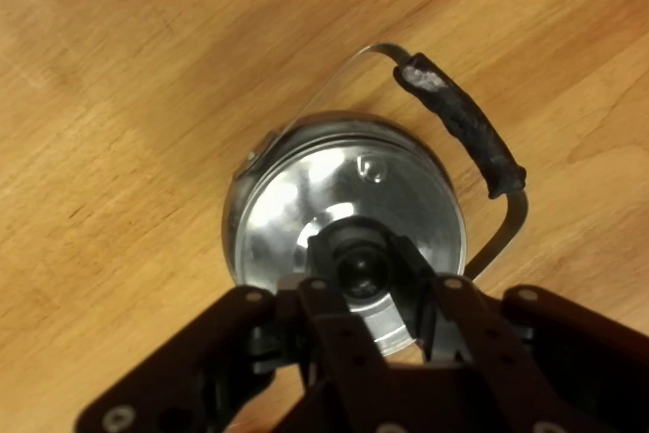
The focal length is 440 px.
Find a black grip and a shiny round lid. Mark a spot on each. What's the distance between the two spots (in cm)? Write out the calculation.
Black grip: pixel (425, 82), depth ≈ 18.2 cm
Shiny round lid: pixel (339, 179), depth ≈ 17.3 cm
Gap across the image ≈ 5.5 cm
Depth gap = 18.2 - 17.3 = 0.9 cm
Distance = sqrt(gap across the image^2 + depth gap^2) = sqrt(5.5^2 + 0.9^2) = 5.6 cm
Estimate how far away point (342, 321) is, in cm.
10.2
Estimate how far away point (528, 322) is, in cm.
11.6
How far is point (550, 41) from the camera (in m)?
0.243
